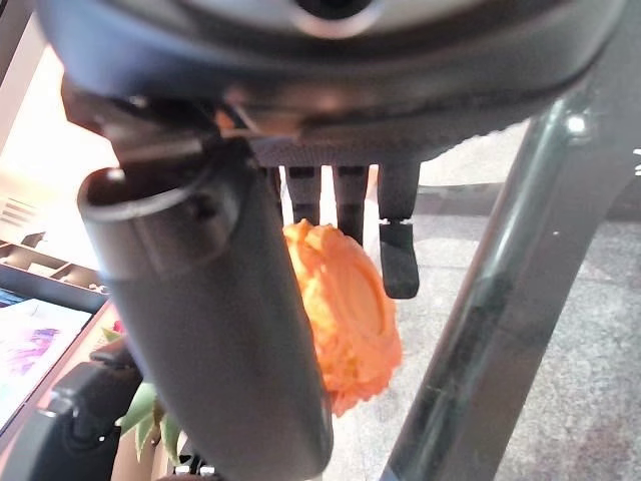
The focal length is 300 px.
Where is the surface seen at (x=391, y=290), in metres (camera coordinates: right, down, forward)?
(0.030, 0.017, 0.125)

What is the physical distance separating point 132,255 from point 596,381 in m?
0.529

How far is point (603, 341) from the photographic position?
38.4cm

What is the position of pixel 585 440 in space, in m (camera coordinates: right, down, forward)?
(0.330, 0.238, 0.365)

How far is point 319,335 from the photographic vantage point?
10.7 centimetres

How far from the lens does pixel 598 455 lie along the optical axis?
348 millimetres

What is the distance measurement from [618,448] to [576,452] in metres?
0.047

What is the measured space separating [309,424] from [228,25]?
0.310 ft

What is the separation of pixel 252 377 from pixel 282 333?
1.3 cm

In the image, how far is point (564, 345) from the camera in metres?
0.419

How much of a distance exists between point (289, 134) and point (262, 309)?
3.7cm

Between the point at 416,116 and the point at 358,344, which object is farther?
the point at 358,344

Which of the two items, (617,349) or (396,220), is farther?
(617,349)

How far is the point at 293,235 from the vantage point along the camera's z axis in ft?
0.395

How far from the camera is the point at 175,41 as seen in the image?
4.5cm

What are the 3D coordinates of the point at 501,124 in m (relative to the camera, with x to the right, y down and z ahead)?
(0.037, -0.025, 0.061)

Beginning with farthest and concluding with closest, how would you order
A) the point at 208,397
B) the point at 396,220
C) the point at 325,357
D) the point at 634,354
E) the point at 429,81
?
the point at 634,354 → the point at 396,220 → the point at 325,357 → the point at 208,397 → the point at 429,81

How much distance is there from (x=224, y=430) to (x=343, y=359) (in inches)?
1.85

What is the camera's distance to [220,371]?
0.069 meters

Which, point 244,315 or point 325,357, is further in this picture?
point 325,357

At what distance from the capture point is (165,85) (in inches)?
1.93

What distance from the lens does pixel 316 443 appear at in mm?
92

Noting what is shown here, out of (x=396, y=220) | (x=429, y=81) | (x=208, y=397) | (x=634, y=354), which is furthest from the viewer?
(x=634, y=354)
